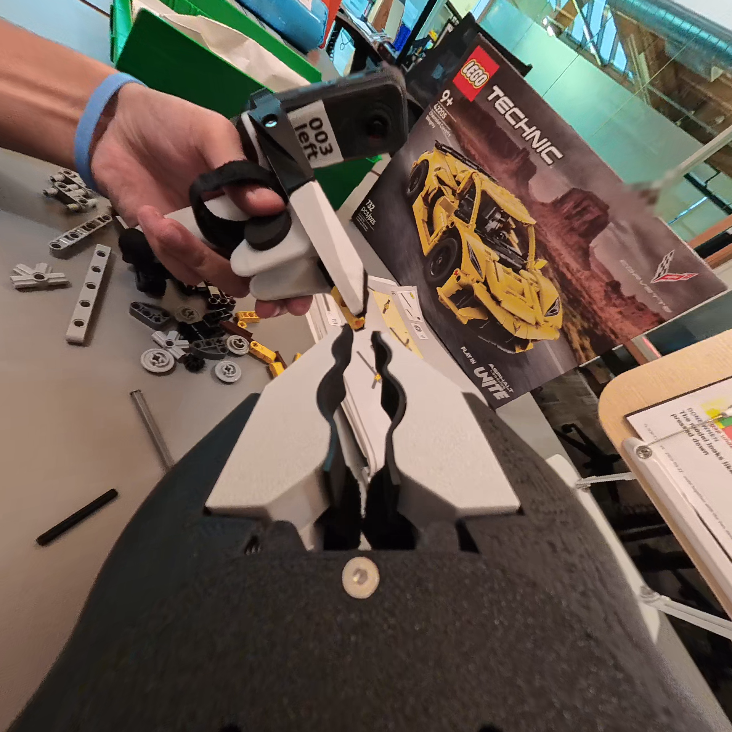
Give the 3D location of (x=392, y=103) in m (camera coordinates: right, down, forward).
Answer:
(0.017, -0.168, 0.197)

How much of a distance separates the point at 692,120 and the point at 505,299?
15.642ft

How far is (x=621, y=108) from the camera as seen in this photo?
3.35 metres

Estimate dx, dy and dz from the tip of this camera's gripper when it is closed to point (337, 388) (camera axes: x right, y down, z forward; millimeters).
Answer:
(-9, 23, -48)

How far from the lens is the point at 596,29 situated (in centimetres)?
358.6

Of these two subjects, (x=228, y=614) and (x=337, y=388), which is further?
(x=337, y=388)

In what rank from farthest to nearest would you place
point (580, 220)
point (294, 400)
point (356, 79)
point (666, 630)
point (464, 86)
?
point (666, 630) → point (464, 86) → point (580, 220) → point (356, 79) → point (294, 400)

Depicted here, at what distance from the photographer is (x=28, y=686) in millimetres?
119

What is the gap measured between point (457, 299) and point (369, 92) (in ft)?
0.94

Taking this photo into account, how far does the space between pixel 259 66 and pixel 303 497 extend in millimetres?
427

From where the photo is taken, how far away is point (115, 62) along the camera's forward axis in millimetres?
294

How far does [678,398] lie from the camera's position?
11.99 inches

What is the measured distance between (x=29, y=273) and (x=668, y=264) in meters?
0.52

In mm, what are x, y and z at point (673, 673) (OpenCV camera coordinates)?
(365, 364, 364)

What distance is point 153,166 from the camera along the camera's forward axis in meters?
0.18

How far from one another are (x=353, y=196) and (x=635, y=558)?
2.14 meters

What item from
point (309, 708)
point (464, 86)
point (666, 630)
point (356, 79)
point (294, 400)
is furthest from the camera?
point (666, 630)

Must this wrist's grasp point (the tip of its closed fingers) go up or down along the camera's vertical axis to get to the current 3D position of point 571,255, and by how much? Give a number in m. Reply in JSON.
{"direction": "up", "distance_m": 0.110}

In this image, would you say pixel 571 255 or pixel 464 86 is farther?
pixel 464 86

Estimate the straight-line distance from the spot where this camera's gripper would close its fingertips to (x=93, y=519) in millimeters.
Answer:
164

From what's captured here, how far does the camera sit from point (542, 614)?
0.149 feet

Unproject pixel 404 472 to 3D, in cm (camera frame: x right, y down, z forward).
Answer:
(0.9, 2.5, 7.1)

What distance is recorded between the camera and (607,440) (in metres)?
2.56

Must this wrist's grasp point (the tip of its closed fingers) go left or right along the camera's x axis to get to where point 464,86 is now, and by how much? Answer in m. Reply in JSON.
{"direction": "right", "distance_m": 0.120}

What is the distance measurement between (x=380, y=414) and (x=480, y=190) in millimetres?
313

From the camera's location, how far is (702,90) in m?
3.06
